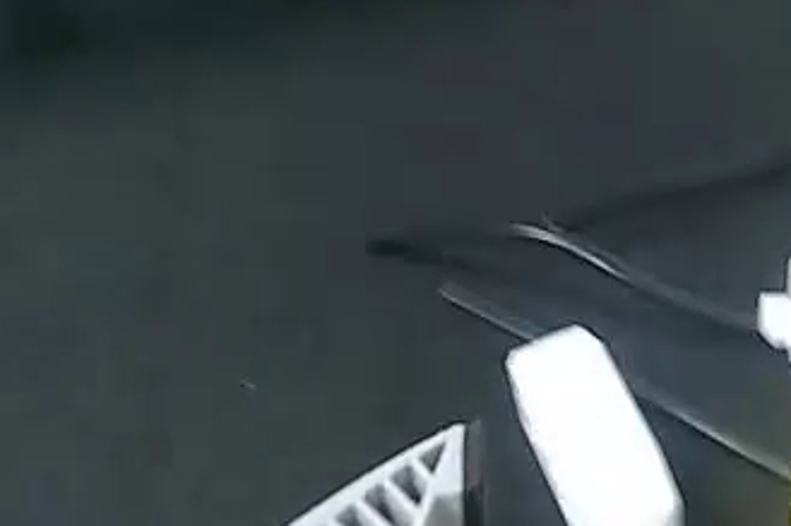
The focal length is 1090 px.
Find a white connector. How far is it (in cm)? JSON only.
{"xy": [592, 440], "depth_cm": 23.7}
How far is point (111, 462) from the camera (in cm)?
29.1
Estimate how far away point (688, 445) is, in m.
0.272
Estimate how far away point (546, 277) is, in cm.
32.0
